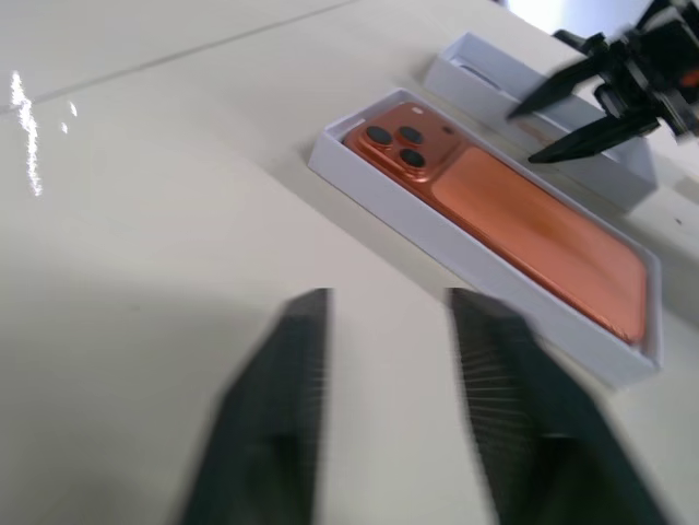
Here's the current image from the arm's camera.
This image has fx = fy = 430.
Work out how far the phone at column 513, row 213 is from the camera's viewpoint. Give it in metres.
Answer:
0.208 metres.
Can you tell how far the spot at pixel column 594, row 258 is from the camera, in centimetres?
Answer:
20.9 centimetres.
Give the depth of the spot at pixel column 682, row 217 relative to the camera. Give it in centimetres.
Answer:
34.3 centimetres.
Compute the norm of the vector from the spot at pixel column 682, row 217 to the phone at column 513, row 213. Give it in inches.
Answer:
9.2 inches.
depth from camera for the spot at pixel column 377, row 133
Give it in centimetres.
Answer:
19.8 centimetres.
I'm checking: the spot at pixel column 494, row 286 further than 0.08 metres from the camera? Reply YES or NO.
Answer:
YES.
